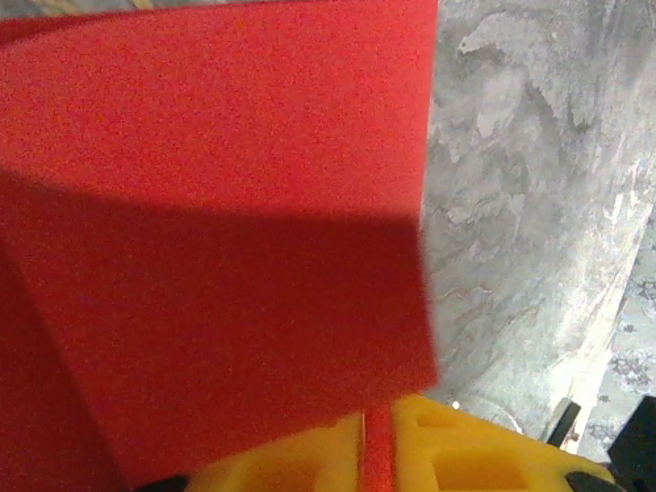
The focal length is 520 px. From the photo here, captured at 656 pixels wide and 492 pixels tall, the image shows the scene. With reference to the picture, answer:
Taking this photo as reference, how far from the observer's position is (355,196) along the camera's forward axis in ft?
0.24

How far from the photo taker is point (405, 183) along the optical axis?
84 mm

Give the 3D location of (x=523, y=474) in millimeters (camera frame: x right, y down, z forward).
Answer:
(24, 28, 63)

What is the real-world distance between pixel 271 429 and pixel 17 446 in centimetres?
3.3

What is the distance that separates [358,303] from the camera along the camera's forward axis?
8.0 cm

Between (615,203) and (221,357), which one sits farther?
(615,203)

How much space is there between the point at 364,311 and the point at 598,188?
205 millimetres

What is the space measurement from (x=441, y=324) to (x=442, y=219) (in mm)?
34

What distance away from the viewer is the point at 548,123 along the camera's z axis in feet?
0.48

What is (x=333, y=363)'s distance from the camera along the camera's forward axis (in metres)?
0.08

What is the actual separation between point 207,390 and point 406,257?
1.61 inches

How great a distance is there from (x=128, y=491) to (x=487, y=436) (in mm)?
46

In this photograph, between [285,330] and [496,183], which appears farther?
[496,183]

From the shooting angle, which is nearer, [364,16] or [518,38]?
[364,16]

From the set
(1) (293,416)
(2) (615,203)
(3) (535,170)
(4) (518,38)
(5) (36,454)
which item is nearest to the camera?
(5) (36,454)

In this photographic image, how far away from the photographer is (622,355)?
0.65m

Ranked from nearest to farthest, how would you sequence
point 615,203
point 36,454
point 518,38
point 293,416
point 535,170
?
point 36,454 < point 293,416 < point 518,38 < point 535,170 < point 615,203

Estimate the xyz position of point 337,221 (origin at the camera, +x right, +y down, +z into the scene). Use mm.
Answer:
(1, -3, 71)

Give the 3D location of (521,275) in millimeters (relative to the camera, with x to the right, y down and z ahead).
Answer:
(68, 10, 177)

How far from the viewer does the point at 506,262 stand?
0.16 m

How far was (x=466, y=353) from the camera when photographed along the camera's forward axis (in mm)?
156

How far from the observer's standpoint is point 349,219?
73 mm
